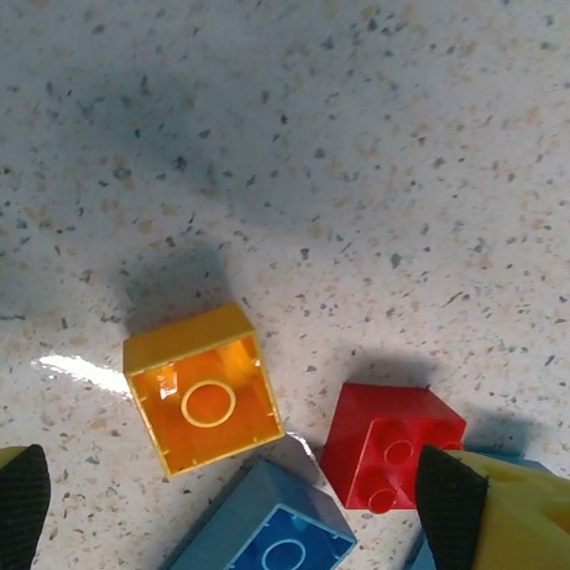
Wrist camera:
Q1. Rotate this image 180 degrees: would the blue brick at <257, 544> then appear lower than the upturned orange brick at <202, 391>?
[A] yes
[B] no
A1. [B]

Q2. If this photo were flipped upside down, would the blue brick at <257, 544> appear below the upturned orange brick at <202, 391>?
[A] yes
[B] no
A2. [B]

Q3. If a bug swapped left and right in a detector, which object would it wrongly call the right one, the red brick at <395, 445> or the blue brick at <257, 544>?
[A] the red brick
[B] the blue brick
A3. [B]

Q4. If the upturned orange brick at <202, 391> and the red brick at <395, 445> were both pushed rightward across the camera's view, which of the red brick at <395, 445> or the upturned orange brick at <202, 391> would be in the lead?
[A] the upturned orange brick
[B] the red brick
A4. [B]

